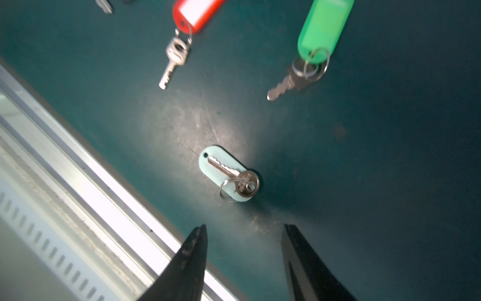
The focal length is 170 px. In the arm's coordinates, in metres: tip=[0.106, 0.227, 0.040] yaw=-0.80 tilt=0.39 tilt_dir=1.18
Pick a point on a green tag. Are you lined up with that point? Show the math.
Green tag: at (328, 15)
Spot straight below the gripper: (254, 208)
Offset right in the image ≈ 0.046 m
Offset up in the image ≈ 0.127 m
Image right, in the arm's axes = (cos(yaw), sin(yaw)) = (cos(-0.80), sin(-0.80)) = (0.697, -0.717)
Image up, in the arm's axes = (-sin(yaw), cos(yaw)) = (0.717, 0.697)
Move = offset right × image right + offset up × image up = 0.046 × (0.697, -0.717) + 0.127 × (0.717, 0.697) = (0.123, 0.056) m
New position = tip + move = (0.106, 0.227) + (0.123, 0.056) = (0.229, 0.283) m
Length of the move = √(0.123² + 0.056²) = 0.135 m
Lined up (within 0.02 m)? 0.135 ≥ 0.02, so no
